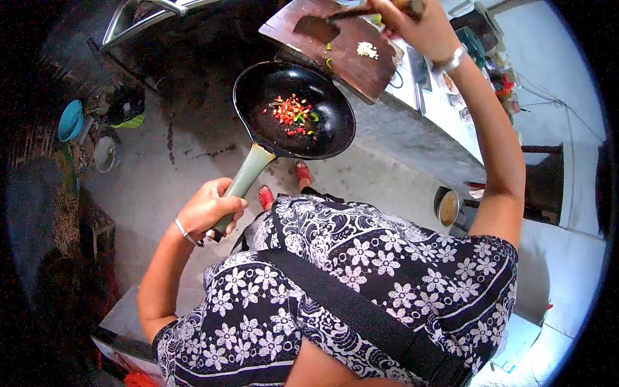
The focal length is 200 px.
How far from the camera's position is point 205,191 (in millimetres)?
260

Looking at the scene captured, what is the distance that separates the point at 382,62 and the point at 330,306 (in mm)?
648

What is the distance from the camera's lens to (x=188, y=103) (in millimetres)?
1107

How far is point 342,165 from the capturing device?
4.568 ft

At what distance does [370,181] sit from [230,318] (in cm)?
144.2

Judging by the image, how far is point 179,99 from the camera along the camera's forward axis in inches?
43.57

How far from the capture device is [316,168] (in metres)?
1.386

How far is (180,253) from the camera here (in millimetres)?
219

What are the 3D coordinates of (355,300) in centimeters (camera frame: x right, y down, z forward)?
(4.2, 9.6, 15.2)

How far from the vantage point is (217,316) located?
0.484 feet

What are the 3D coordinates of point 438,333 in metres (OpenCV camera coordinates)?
(0.113, 0.124, 0.110)

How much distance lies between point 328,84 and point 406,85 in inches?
11.60

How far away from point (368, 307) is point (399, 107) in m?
0.684

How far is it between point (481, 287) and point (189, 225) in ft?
1.169

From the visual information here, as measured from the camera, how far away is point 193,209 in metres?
0.235

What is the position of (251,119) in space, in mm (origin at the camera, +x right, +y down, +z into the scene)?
(-154, -196, 498)

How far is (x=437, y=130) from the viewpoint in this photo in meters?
0.662

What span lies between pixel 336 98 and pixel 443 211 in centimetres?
160.6
